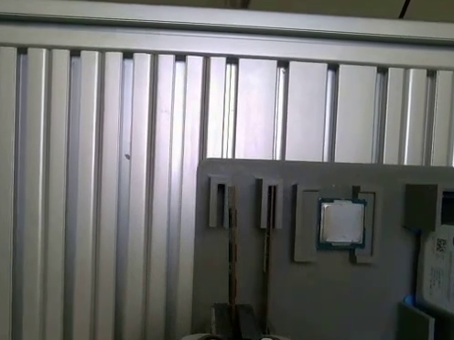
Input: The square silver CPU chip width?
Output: 3.3cm
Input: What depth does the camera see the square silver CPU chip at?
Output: 26.6cm
